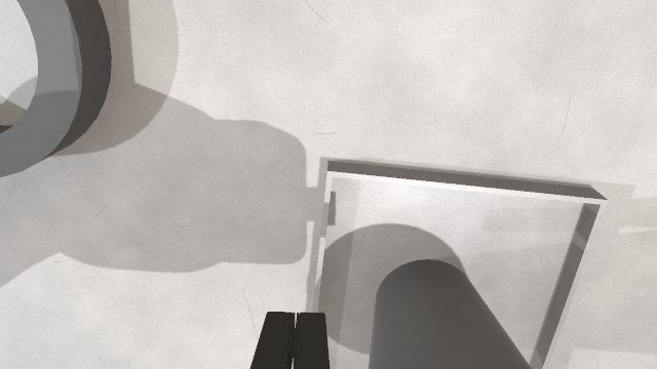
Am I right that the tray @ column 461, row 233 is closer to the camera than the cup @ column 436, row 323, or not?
nope
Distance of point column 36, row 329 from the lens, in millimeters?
253 mm
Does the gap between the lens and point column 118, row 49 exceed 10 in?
nope
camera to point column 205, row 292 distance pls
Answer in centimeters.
24 cm
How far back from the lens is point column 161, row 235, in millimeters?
229 mm
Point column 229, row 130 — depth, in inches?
8 in
